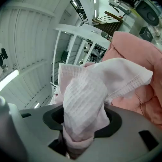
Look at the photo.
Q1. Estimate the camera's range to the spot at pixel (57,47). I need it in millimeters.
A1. ~1001 millimeters

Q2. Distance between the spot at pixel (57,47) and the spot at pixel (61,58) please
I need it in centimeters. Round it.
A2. ~32 centimeters

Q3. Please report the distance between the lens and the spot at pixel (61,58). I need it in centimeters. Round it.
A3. ~114 centimeters

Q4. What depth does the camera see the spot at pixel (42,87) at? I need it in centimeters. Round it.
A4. ~263 centimeters

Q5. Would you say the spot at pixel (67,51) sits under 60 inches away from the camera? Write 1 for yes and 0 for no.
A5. 1

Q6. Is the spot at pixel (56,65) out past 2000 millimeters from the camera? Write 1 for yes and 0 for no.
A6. 0

